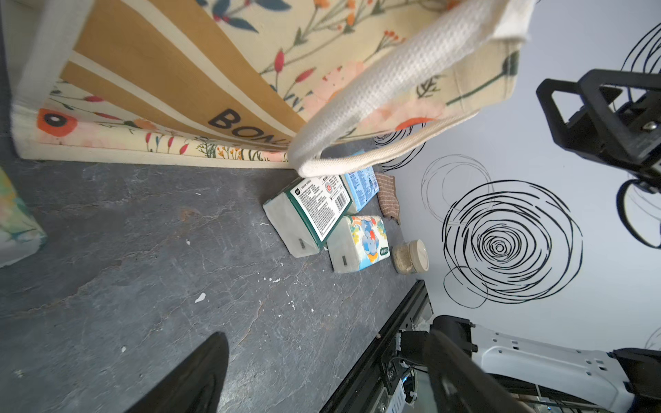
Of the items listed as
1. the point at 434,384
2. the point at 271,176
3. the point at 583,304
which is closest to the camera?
the point at 434,384

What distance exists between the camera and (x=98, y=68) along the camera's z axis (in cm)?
12.4

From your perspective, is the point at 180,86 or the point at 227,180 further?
the point at 227,180

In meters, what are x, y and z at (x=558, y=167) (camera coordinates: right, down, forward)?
(0.566, -0.097, 0.567)

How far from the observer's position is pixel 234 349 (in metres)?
0.246

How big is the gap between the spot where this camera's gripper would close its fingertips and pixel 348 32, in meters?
0.131

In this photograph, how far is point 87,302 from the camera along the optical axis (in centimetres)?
17.3

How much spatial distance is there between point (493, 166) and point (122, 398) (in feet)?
2.662

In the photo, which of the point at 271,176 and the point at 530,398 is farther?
the point at 530,398

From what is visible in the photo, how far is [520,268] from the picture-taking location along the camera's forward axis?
0.624m

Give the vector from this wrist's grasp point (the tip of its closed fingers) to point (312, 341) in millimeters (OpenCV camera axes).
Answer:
(-23, 128, 238)

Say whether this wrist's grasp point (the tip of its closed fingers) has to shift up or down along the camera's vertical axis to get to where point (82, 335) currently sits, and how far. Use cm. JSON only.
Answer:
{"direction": "down", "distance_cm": 3.5}

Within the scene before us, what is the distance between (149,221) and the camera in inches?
8.56

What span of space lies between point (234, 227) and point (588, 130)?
43.3 cm

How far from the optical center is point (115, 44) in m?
0.111

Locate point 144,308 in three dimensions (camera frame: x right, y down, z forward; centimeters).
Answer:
(-15.8, 7.9, 19.8)

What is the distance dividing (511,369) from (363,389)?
0.256m

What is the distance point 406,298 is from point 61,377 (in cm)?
66.1

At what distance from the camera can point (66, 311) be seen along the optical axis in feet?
0.538

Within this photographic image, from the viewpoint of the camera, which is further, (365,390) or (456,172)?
(456,172)

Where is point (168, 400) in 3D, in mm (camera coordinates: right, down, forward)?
(-42, 47, 61)

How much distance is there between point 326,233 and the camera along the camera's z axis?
0.331 meters

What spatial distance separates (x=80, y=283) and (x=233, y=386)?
0.160 m

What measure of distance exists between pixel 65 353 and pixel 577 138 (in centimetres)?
52.1

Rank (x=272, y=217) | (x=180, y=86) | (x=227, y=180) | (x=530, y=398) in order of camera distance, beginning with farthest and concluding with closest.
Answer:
(x=530, y=398) > (x=272, y=217) > (x=227, y=180) > (x=180, y=86)

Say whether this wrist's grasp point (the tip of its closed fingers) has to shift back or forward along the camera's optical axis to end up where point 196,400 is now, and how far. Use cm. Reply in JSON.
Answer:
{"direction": "back", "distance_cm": 2.1}

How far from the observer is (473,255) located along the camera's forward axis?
684 mm
